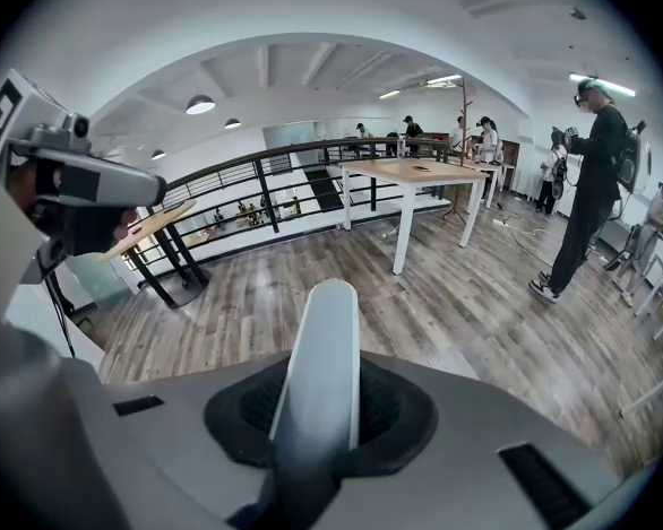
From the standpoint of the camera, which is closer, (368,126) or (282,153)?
(282,153)

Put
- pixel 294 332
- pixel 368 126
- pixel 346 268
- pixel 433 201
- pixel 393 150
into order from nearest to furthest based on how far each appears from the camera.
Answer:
pixel 294 332, pixel 346 268, pixel 433 201, pixel 393 150, pixel 368 126

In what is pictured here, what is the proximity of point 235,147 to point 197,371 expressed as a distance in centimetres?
735.9

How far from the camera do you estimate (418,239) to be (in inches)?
68.37

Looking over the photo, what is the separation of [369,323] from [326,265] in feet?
2.240

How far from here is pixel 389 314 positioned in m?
1.055

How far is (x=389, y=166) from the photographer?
4.002 feet

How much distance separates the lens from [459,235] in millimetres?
1726

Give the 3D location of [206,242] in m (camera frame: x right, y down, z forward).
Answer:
(-1.582, -0.289, 1.859)

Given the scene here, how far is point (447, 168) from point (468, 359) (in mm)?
1364

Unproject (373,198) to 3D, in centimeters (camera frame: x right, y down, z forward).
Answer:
(54.5, -85.1, 207.4)

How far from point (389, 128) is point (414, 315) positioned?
27.565 ft

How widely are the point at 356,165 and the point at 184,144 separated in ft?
23.709

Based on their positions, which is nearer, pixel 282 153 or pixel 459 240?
pixel 282 153

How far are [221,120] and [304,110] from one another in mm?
3101

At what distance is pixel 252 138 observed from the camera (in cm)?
523.8

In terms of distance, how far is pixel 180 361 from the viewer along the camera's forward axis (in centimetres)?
82.8

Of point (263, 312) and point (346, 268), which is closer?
point (263, 312)

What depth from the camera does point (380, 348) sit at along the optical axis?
88.4 cm

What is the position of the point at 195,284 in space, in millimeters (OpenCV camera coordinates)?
(-1380, 197, 1445)

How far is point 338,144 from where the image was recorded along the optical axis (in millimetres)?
1596

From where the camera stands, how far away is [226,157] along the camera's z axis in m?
5.331

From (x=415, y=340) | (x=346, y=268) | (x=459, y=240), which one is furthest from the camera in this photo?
(x=459, y=240)
